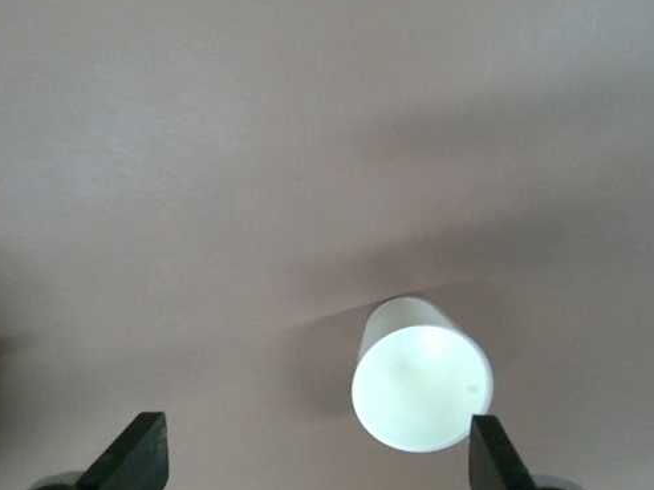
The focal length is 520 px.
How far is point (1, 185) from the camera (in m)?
0.329
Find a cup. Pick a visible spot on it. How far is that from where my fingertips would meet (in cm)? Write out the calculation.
Where the fingertips would meet: at (318, 442), depth ≈ 16.4 cm
Cup: at (423, 377), depth ≈ 28.6 cm
Forward = object depth - fingertip depth = 28.6 - 16.4 = 12.2 cm
Right of the fingertips ≈ 5.1 cm
Down from the fingertips ≈ 1.0 cm
Straight-line distance = √(forward² + right² + down²) = √(12.2² + 5.1² + 1.0²) = 13.3 cm
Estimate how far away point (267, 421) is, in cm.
37.5
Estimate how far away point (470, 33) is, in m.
0.325
